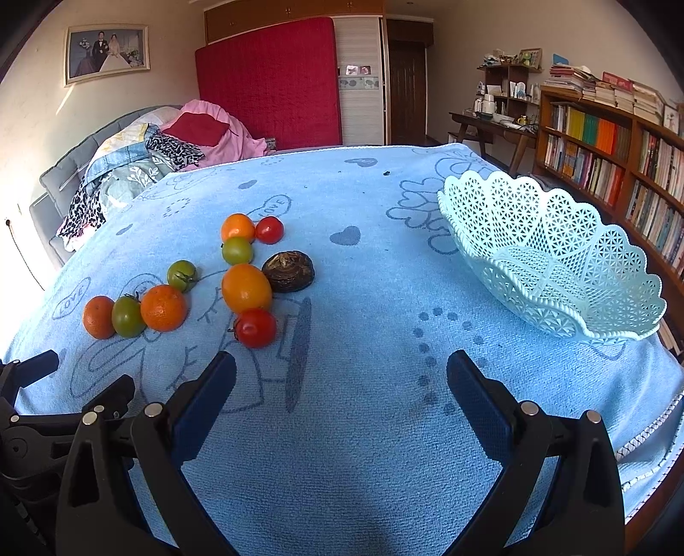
### Estimate how far from the lens the spot at (290, 338) is. (in inches)
I'd estimate 6.7 inches.

### Check if the spot at (293, 244) is closer to camera than the spot at (348, 173). Yes or no?
Yes

### I want to know how far the spot at (407, 227) is from the camera. (in inches)
It's roughly 10.5 inches from the lens.

### Please report the distance between the lens and the spot at (203, 92). (in inches)
That's 94.7 inches.

### 2.8 inches — is the spot at (389, 320) closer than that to the camera? Yes or no?
No

